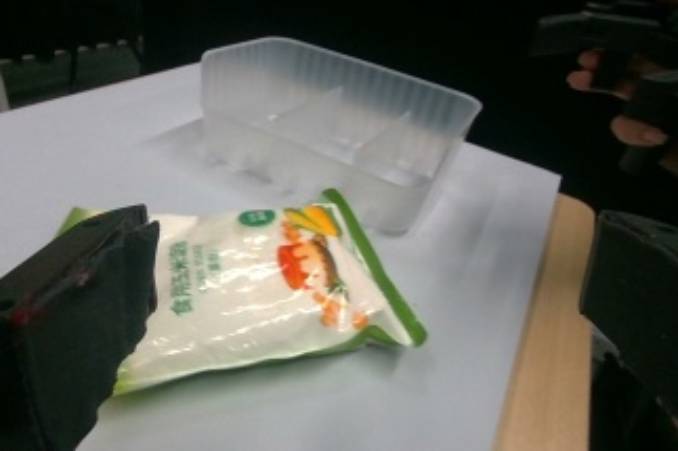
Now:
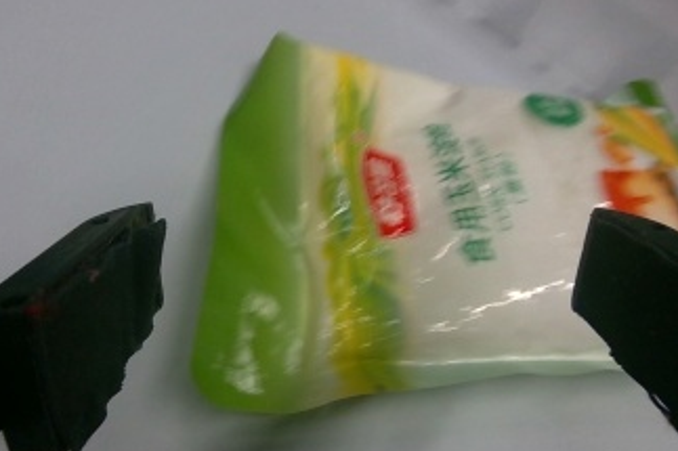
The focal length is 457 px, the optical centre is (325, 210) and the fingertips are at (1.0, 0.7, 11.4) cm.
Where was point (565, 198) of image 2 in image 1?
[249, 267]
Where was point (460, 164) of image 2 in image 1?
[183, 261]
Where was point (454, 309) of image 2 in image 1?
[162, 342]
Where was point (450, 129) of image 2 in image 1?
[183, 243]
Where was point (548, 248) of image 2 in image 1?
[231, 298]
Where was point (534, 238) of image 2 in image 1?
[222, 294]
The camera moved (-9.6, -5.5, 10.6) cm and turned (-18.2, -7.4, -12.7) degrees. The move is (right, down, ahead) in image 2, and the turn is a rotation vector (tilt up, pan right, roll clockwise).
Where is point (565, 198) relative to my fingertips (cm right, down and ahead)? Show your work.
In image 1: (249, 267)
Lens distortion: small
Corrected for the turn = (249, 267) rotated by (18.2, 7.4, 12.7) degrees = (314, 110)
Disparity in x = 314 - 565 = -251 px
Pixels from centre = 314 - 325 = -11 px
Depth = (focal length * move right - pixels from centre * move ahead) / disparity = (457 * (-9.6) - (-11) * 10.6) / (-251) = (-4387.2 - (-116.6)) / (-251) = -4270.6 / (-251) = 17.0 cm
Right of the camera = (x - centre x) * depth / focal length = (565 - 325) * 17.0 / 457 = 8.9 cm
Down from the camera = (y - centre y) * depth / focal length = (198 - 210) * 17.0 / 457 = -0.4 cm
Offset = (right, down, depth) - fingertips = (8.9, -0.4, 17.0) - (1.0, 0.7, 11.4) = (7.9, -1.1, 5.6) cm
Between the fingers? no
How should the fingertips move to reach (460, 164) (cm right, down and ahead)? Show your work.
In image 1: (183, 261)
Lens distortion: small
Corrected for the turn = (183, 261) rotated by (18.2, 7.4, 12.7) degrees = (251, 90)
Disparity in x = 251 - 460 = -209 px
Pixels from centre = 251 - 325 = -74 px
Depth = (focal length * move right - pixels from centre * move ahead) / disparity = (457 * (-9.6) - (-74) * 10.6) / (-209) = (-4387.2 - (-784.4)) / (-209) = -3602.8 / (-209) = 17.2 cm
Right of the camera = (x - centre x) * depth / focal length = (460 - 325) * 17.2 / 457 = 5.1 cm
Down from the camera = (y - centre y) * depth / focal length = (164 - 210) * 17.2 / 457 = -1.7 cm
Offset = (right, down, depth) - fingertips = (5.1, -1.7, 17.2) - (1.0, 0.7, 11.4) = (4.1, -2.4, 5.8) cm
Between the fingers? no
